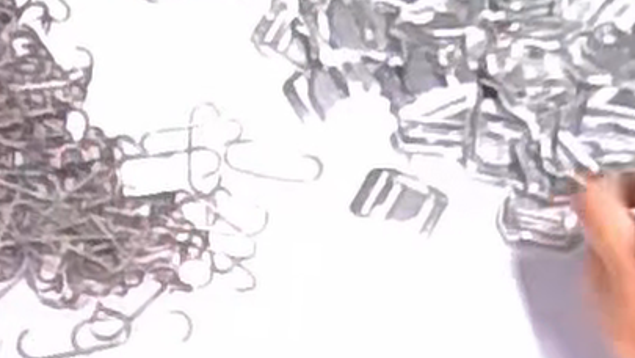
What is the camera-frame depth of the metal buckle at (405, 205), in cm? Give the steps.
Opposite edges: (358, 189), (445, 211)
Actual size across the line of sight ≈ 3.6 cm
Apparent size = √((445 − 358)² + (211 − 189)²) = 90 px
Focal length ≈ 1190 px
Depth = focal length × actual size ÷ apparent size = 1190 × 3.6 ÷ 90 = 47.6 cm
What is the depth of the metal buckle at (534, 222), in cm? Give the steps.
Opposite edges: (497, 218), (579, 228)
Actual size across the line of sight ≈ 3.2 cm
Apparent size = √((579 − 497)² + (228 − 218)²) = 83 px
Depth = focal length × actual size ÷ apparent size = 1190 × 3.2 ÷ 83 = 45.9 cm
